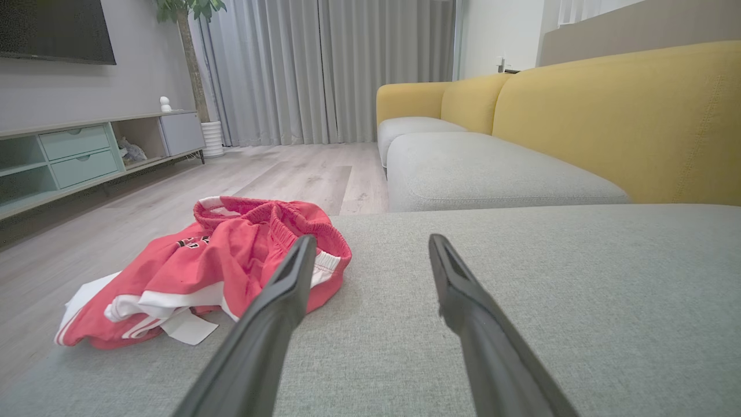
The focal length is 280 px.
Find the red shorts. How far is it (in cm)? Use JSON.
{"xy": [231, 260], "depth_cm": 22.9}
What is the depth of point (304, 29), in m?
3.310
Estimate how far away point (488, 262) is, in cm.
31.1
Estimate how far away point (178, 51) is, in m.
2.922
